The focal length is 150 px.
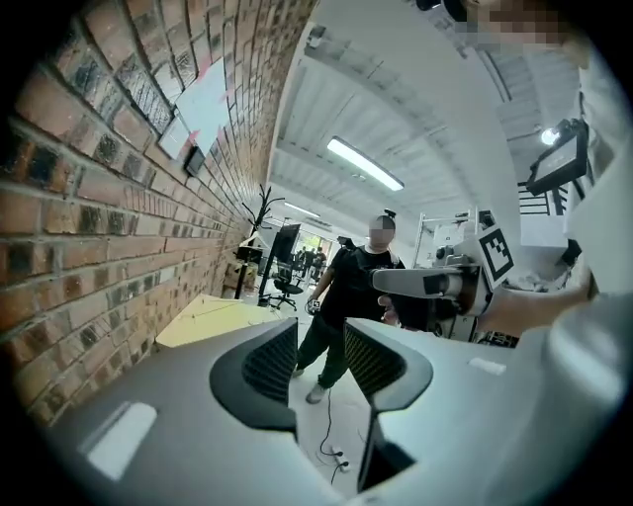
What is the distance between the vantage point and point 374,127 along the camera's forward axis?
1455mm

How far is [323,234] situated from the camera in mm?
4369

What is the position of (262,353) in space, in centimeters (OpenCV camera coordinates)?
(-3.2, 5.9, 7.1)

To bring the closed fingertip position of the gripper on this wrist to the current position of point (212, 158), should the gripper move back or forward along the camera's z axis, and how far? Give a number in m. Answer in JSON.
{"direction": "forward", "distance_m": 0.390}

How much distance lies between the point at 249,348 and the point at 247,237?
3.112 meters

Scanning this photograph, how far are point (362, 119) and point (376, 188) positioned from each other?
5.247 feet

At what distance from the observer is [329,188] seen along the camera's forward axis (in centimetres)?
340.9

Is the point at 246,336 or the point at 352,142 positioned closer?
the point at 246,336

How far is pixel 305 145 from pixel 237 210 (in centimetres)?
161.9

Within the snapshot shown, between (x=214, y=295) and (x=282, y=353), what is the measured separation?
1.662 meters

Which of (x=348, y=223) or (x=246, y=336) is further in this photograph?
(x=348, y=223)

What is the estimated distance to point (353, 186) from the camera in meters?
2.683

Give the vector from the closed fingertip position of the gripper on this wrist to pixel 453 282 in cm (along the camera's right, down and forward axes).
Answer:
(13.7, -1.7, 1.6)

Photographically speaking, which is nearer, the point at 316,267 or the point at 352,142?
the point at 352,142

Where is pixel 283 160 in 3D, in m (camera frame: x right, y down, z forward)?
(-0.712, -1.785, 2.729)

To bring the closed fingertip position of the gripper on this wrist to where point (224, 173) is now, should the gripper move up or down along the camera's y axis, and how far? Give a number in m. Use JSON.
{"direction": "up", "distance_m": 0.473}

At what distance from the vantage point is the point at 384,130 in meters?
1.445

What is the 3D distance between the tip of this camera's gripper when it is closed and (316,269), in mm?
3920

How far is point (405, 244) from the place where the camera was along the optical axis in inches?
159.60

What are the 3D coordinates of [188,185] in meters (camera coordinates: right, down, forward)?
(-0.471, -0.229, 0.415)

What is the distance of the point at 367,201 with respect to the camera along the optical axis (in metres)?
3.466

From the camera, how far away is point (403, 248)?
4.039 m

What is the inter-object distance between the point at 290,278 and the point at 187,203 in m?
2.706

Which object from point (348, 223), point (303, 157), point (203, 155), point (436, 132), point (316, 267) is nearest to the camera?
point (203, 155)

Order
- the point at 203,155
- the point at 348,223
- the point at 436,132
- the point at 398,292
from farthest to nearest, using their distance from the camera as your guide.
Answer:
the point at 348,223 → the point at 436,132 → the point at 203,155 → the point at 398,292

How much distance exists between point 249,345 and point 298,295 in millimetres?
3846

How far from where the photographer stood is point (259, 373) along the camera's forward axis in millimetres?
66
